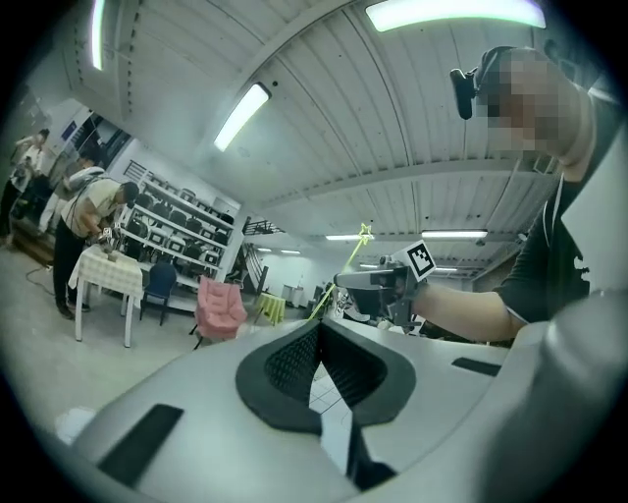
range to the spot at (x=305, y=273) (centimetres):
533
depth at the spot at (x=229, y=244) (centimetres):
282
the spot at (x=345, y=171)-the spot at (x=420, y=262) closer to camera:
spot at (x=420, y=262)
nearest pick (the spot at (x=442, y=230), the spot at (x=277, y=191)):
spot at (x=442, y=230)
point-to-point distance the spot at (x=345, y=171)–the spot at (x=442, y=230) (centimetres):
201
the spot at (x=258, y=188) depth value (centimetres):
306
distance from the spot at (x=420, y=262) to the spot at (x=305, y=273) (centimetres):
519
